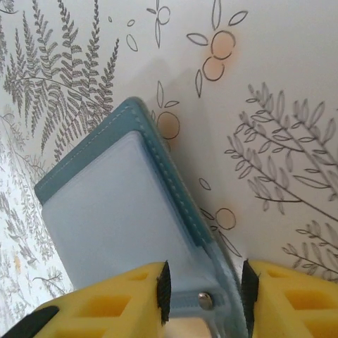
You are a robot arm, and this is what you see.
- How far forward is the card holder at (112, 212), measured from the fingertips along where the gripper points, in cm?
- 2.9 centimetres
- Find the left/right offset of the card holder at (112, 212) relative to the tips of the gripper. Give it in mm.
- left 41 millimetres
